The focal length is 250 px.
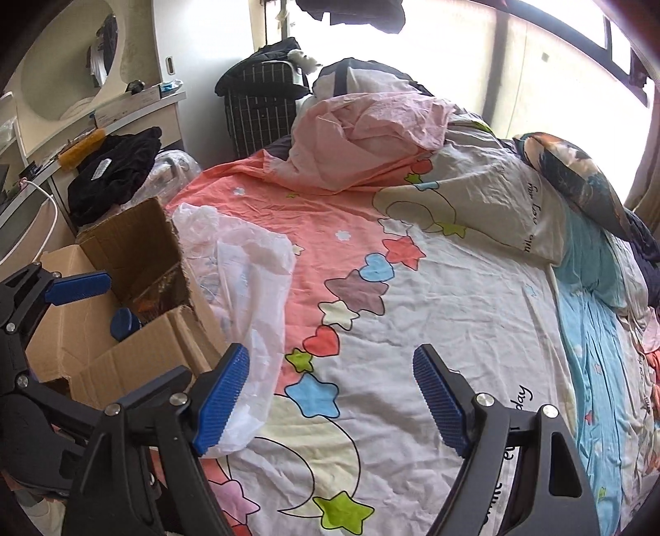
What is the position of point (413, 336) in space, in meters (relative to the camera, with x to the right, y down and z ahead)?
(0.115, 0.075, 0.335)

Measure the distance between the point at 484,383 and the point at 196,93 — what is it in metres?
1.33

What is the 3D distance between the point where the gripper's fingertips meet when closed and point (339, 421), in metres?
0.18

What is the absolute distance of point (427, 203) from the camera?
491 millimetres

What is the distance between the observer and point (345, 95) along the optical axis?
18.29 inches

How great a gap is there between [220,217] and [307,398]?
38.1cm

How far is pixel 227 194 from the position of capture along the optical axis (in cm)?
54.4

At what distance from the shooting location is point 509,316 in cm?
35.1

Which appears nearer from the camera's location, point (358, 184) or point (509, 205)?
point (509, 205)

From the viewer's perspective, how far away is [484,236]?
46.0 cm

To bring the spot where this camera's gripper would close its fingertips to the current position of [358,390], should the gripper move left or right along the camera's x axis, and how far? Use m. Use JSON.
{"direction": "right", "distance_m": 0.033}

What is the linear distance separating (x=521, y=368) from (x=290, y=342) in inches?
13.80

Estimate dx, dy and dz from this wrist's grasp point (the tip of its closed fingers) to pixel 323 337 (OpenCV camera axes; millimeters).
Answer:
(-10, 37, 204)

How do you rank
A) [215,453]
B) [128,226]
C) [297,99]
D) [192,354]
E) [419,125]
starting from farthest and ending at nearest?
[297,99] > [419,125] > [128,226] > [215,453] > [192,354]

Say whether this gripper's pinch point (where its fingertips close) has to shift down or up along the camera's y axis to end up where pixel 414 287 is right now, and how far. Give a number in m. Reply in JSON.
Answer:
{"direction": "up", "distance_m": 0.028}

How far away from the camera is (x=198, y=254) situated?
1.407 feet

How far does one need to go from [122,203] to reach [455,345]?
652 millimetres

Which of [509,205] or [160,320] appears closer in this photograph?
[160,320]

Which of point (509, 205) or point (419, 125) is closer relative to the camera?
point (509, 205)

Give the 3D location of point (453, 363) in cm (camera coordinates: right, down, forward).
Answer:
(16.8, 11.0, 30.5)

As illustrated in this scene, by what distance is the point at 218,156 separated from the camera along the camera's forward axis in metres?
0.98

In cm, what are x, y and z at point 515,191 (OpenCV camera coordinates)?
(39.5, -19.4, 40.9)

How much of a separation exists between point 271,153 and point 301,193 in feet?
0.77

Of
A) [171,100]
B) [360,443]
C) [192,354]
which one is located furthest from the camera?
[171,100]

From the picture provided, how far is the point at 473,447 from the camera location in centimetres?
5.3

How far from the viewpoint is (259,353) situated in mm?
292

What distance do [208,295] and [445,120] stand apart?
616 millimetres
